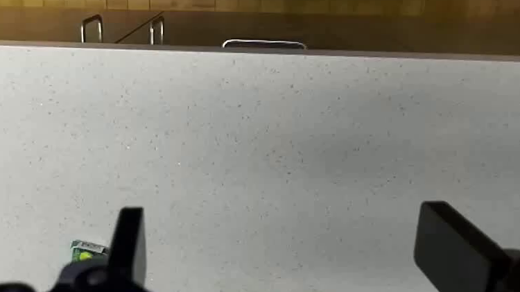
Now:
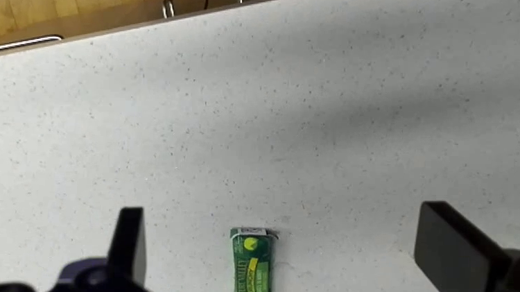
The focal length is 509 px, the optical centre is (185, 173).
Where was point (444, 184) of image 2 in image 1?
[259, 235]
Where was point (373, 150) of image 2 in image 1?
[201, 192]
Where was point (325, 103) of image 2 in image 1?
[164, 142]
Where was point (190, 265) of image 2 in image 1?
[30, 261]
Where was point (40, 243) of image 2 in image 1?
out of view
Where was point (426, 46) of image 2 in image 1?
[253, 113]
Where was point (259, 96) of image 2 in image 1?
[107, 123]
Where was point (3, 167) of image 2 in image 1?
out of view
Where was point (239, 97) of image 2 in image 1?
[90, 120]
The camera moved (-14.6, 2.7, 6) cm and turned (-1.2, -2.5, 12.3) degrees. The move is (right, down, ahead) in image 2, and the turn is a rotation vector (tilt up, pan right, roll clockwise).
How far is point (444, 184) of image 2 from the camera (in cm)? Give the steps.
Match in image 1: (259, 235)
Lens distortion: small
Without the rotation = (259, 235) rotated by (1.2, 2.5, -12.3) degrees = (292, 205)
Parallax in x = 292 - 444 = -152 px
Pixels from centre = 292 - 185 = 107 px
Depth = (focal length · move right - pixels from centre · move ahead) / parallax = (509 · (-14.6) - 107 · 6) / (-152) = (-7431.4 - 642) / (-152) = -8073.4 / (-152) = 53.1 cm
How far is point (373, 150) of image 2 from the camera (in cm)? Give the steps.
Match in image 1: (201, 192)
Lens distortion: small
Without the rotation = (201, 192) rotated by (1.2, 2.5, -12.3) degrees = (226, 175)
Parallax in x = 226 - 373 = -147 px
Pixels from centre = 226 - 185 = 41 px
Depth = (focal length · move right - pixels from centre · move ahead) / parallax = (509 · (-14.6) - 41 · 6) / (-147) = (-7431.4 - 246) / (-147) = -7677.4 / (-147) = 52.2 cm
